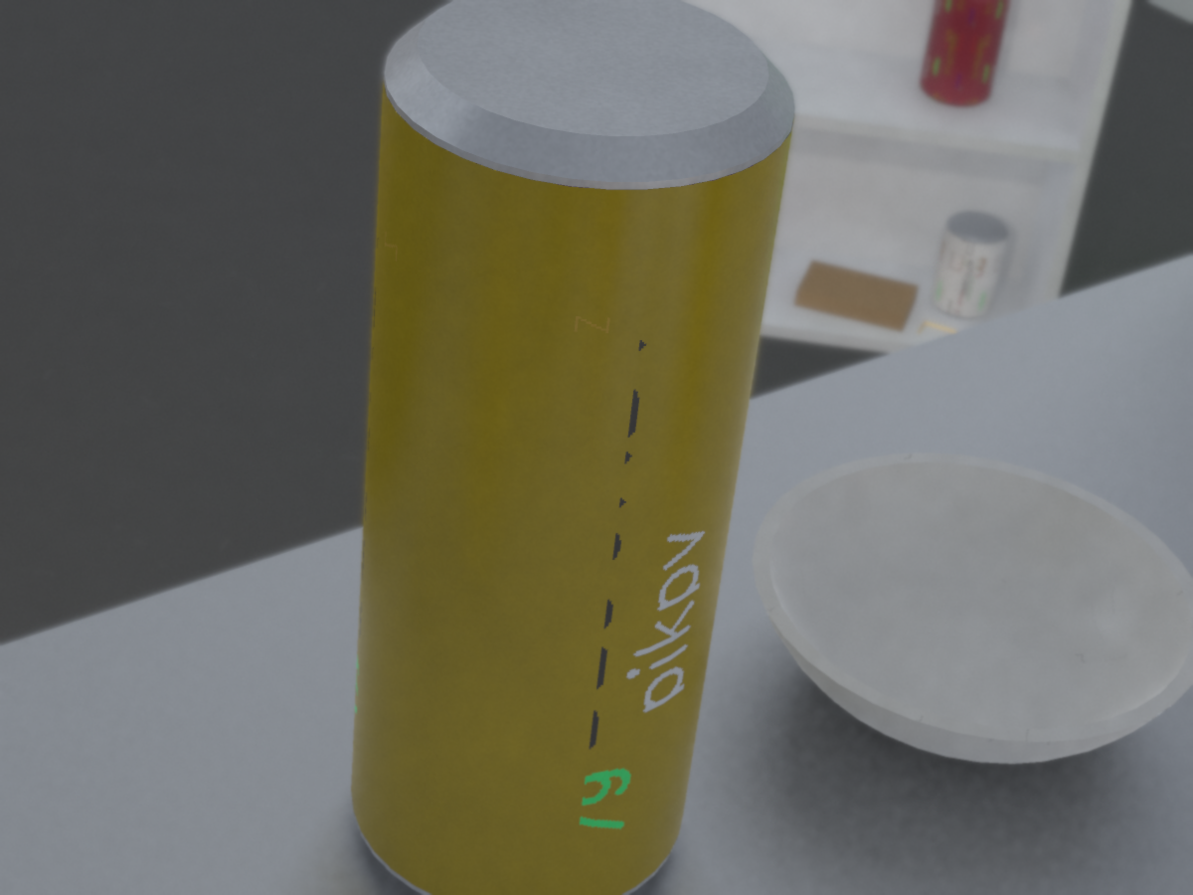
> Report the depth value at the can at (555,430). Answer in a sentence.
The can at (555,430) sits about 29.0 cm away.
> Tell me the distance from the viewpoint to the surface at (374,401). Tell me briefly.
Somewhere near 31.0 cm.
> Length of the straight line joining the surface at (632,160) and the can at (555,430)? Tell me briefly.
Straight line: 3.9 cm.
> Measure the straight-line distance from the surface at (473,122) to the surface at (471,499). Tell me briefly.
Roughly 5.3 cm in a straight line.
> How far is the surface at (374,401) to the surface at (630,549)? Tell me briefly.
About 4.1 cm.
